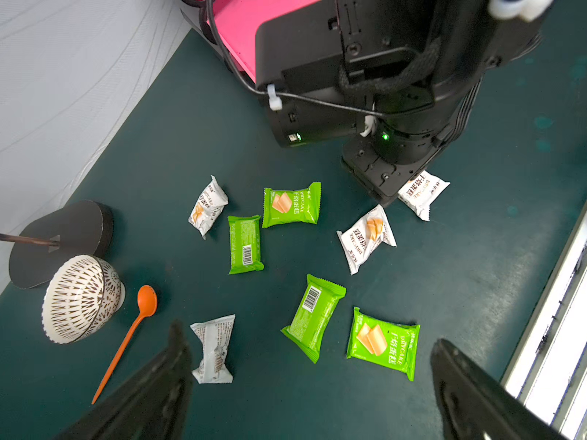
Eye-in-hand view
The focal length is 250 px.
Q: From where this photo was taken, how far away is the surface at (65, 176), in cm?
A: 49.4
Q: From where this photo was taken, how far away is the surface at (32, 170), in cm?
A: 45.5
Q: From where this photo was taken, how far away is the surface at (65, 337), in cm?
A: 36.6
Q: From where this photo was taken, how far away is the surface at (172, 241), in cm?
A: 41.4
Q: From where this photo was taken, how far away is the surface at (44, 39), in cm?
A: 40.0
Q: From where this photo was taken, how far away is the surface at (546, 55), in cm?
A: 28.4
